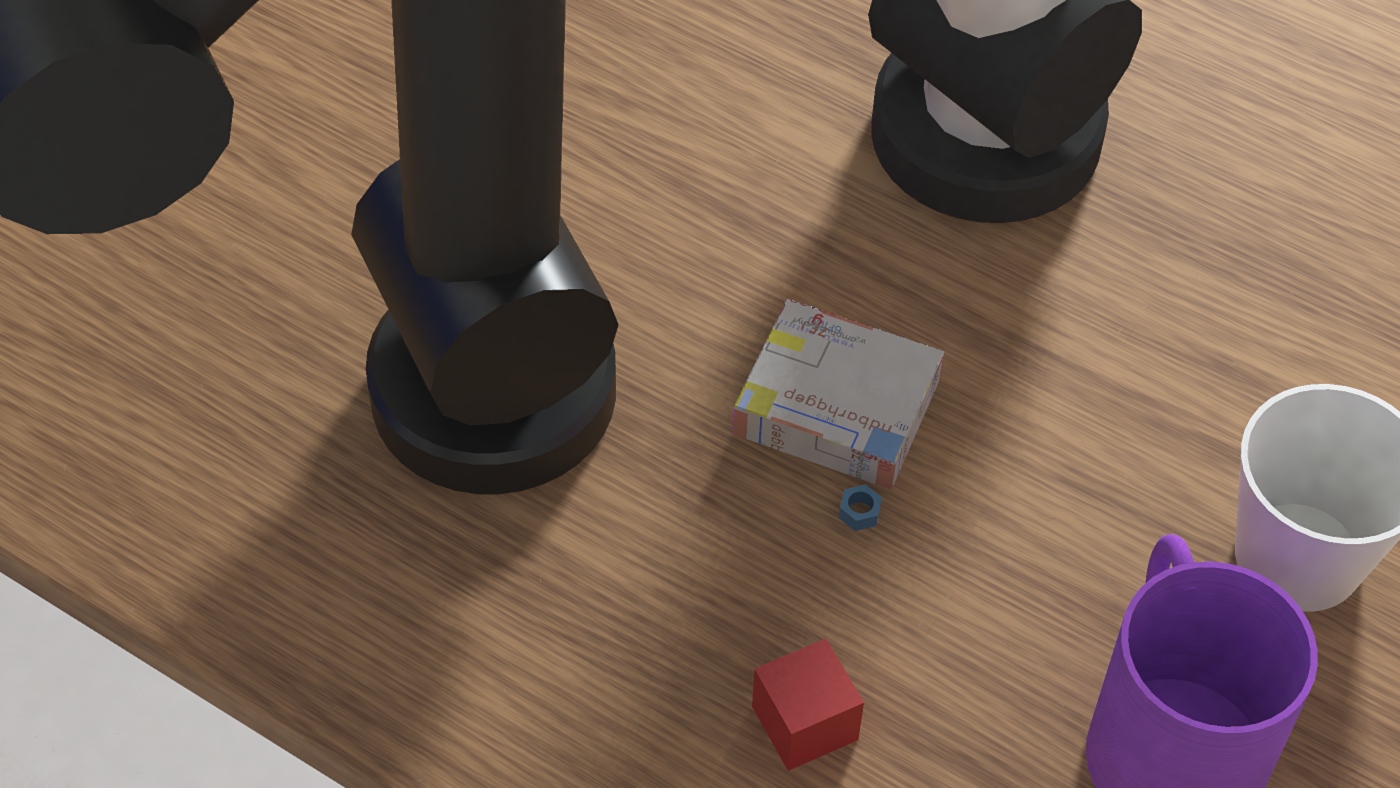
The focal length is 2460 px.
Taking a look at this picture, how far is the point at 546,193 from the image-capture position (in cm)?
111.1

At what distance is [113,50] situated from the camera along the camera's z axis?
0.862m

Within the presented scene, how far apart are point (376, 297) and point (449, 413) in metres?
0.158

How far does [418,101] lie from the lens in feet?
3.458

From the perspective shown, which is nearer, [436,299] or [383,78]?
[436,299]

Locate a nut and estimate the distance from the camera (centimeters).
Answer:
[860, 497], 123.6 centimeters

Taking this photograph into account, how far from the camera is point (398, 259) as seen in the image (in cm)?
116.5

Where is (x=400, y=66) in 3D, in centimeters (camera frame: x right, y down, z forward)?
(-12.8, -14.0, 105.4)

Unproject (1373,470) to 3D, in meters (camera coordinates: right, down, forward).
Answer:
(0.328, 0.037, 1.199)

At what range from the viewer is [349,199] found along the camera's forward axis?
1.348 meters

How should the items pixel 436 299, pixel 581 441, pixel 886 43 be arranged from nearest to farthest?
1. pixel 436 299
2. pixel 581 441
3. pixel 886 43

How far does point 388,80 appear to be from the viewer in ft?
4.589

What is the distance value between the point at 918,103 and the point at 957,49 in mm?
81

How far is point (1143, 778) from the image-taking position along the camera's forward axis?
43.47 inches

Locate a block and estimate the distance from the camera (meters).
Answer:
(807, 704), 1.132 meters

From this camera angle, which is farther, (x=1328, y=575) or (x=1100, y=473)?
(x=1100, y=473)

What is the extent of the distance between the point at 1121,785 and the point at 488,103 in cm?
42.1

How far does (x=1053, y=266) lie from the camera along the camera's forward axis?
52.32 inches

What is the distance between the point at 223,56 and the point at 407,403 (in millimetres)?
295
